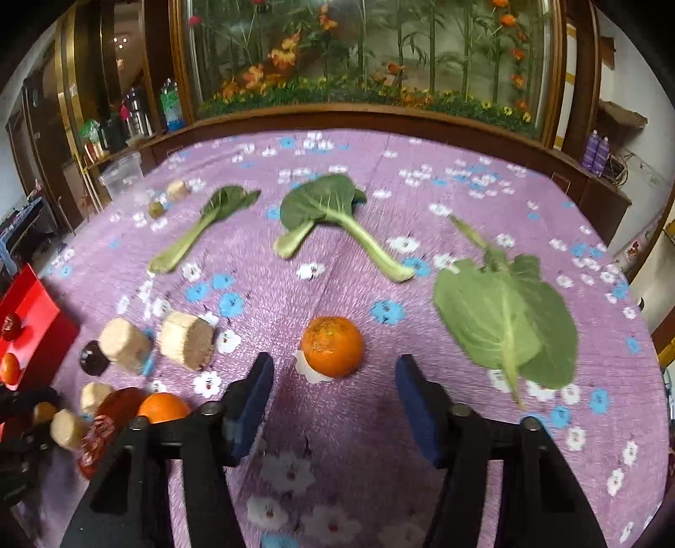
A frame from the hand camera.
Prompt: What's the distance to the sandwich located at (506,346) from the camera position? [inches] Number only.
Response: no sandwich in view

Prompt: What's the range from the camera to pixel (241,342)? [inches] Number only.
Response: 6.2

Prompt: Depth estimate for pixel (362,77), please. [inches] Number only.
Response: 33.5

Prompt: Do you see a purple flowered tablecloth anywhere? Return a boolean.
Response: true

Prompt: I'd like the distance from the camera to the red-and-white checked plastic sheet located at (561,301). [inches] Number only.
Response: not in frame

